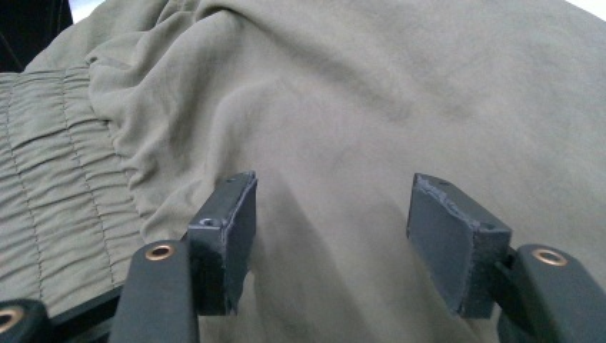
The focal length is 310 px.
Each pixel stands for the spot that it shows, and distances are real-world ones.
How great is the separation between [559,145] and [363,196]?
0.253 ft

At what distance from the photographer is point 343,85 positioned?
15.0 centimetres

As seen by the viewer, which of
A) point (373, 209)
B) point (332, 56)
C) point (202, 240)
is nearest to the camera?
point (202, 240)

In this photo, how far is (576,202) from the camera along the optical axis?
9.3 cm

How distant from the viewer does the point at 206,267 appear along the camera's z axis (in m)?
0.070

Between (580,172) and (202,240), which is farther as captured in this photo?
(580,172)

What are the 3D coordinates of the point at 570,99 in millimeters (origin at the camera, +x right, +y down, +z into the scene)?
(109, -29, 125)

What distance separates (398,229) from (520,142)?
5.6cm

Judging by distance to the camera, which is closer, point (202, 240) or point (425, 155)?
point (202, 240)

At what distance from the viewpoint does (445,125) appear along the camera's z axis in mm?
124

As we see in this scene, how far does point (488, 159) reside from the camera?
10.9cm

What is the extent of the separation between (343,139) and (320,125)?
14 mm

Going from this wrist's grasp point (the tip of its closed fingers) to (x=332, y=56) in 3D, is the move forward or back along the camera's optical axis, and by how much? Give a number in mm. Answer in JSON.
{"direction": "forward", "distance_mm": 41}

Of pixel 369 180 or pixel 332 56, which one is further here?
pixel 332 56

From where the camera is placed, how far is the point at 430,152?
0.390 ft

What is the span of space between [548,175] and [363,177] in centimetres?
5.9

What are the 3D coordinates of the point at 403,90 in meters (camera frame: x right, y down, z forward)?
(0.046, -0.037, 0.140)

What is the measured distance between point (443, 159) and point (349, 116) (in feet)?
0.147

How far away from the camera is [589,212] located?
92 mm

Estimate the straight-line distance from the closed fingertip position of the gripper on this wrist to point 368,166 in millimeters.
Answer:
21

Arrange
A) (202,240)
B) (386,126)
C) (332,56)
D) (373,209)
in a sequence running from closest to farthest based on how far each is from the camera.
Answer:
(202,240), (373,209), (386,126), (332,56)

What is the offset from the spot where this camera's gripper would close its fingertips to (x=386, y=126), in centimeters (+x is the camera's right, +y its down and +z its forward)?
(2.7, -2.6, 1.9)

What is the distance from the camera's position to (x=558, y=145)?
117mm

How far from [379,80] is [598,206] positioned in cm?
9.1

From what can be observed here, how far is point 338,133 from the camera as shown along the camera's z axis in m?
0.136

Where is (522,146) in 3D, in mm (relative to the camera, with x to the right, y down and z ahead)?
(77, -9, 108)

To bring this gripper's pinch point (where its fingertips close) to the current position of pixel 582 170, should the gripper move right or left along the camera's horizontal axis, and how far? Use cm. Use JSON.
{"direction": "right", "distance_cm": 9.4}
